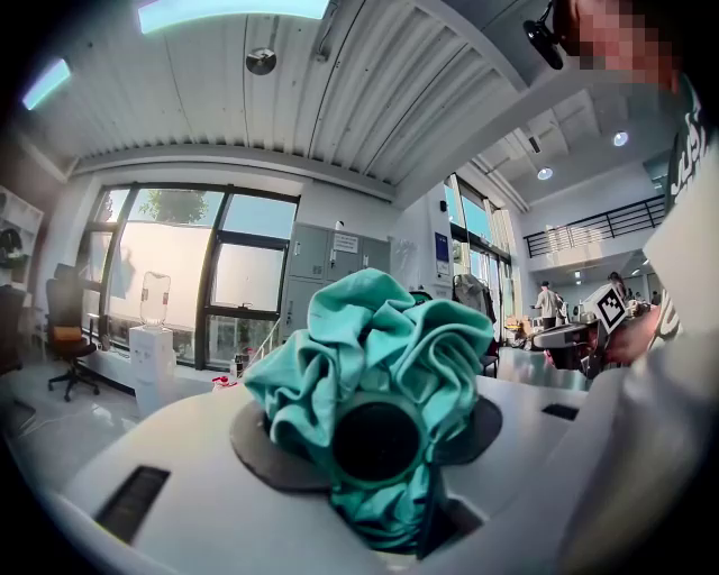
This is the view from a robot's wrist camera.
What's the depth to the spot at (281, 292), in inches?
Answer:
Roughly 72.9 in from the viewpoint.
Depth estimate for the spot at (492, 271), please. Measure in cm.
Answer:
Roughly 391.3 cm from the viewpoint.
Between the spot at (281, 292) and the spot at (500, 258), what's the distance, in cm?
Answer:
569.1 cm or so.
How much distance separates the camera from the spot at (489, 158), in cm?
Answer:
Its depth is about 333.6 cm.
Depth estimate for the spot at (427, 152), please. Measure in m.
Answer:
It's 1.573 m away.
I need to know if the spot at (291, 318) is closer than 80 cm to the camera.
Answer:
No
